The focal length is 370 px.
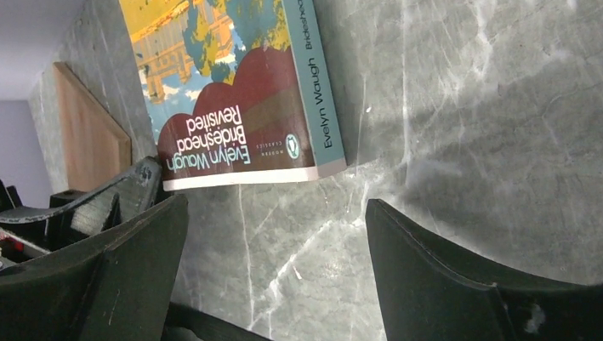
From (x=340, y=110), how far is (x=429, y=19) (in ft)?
0.175

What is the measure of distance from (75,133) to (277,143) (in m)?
0.411

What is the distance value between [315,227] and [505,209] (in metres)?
0.097

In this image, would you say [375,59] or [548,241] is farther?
[375,59]

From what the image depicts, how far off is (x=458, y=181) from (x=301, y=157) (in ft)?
0.208

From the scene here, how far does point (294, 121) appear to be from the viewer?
160 millimetres

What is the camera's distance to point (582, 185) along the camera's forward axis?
4.36 inches

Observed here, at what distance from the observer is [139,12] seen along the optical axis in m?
0.215

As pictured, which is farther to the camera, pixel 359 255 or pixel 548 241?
pixel 359 255

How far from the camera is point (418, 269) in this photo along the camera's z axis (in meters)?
0.091

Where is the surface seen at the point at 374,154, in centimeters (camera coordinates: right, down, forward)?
(3.1, -0.7, 16.0)

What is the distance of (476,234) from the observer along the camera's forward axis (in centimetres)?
13.7

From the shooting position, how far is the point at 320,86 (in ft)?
0.520

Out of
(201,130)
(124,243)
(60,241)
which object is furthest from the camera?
(60,241)

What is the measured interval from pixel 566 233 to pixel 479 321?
0.249 ft

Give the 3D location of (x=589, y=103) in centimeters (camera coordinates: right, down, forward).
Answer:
(8.1, -1.9, 10.4)

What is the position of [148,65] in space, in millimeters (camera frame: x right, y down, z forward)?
(-95, -65, 224)

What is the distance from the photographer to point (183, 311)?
1.192 ft

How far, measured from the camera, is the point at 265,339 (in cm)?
26.4

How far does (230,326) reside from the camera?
0.974ft

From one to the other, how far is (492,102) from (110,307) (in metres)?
0.126

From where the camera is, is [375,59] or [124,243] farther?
[375,59]

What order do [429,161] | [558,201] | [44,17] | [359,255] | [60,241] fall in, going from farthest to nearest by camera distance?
[44,17], [60,241], [359,255], [429,161], [558,201]
